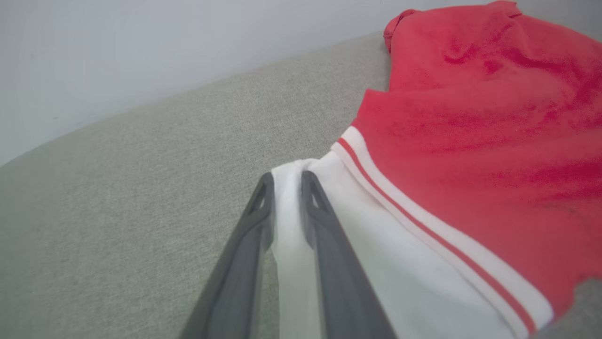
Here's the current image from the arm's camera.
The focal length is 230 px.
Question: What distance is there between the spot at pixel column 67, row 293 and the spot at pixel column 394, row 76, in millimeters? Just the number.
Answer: 301

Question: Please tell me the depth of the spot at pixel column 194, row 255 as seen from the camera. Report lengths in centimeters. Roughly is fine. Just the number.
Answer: 15

